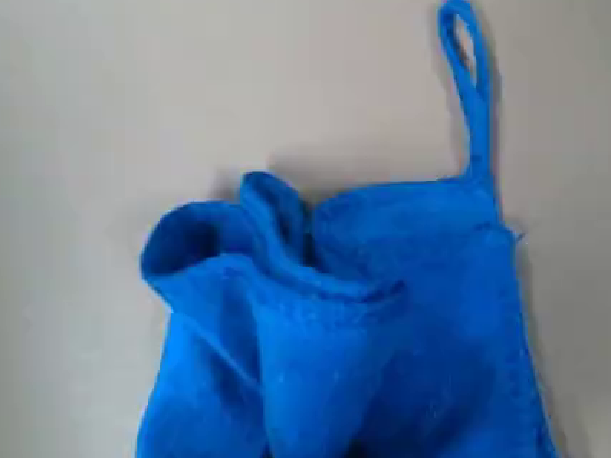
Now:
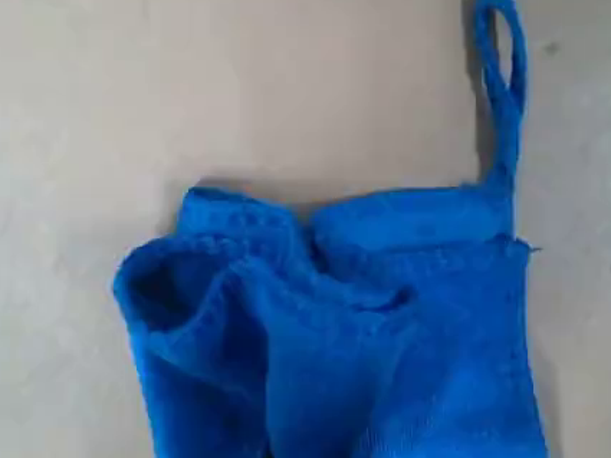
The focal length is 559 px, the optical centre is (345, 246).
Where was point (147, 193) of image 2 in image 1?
out of view
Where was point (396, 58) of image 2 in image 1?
out of view
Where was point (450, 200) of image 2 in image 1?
moved
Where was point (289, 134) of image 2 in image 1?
out of view
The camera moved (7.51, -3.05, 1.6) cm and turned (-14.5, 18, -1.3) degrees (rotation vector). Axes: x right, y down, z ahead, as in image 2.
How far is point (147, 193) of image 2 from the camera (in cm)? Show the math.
Match in image 1: out of view, so can't triangulate
Depth ≈ 13.5 cm
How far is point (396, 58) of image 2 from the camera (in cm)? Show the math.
Match in image 1: out of view, so can't triangulate
Depth ≈ 13.2 cm
